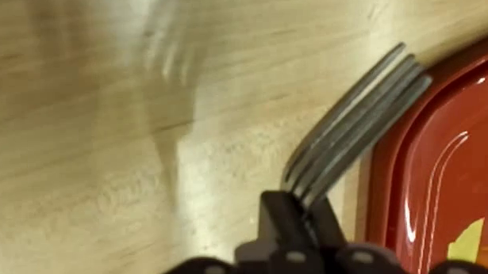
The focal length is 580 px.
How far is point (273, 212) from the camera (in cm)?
15.8
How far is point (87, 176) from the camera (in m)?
0.184
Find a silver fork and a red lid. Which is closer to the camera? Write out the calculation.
Silver fork: pixel (378, 100), depth ≈ 15.8 cm
Red lid: pixel (459, 157), depth ≈ 25.8 cm
Depths: 15.8 < 25.8
Answer: silver fork
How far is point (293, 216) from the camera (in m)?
0.151
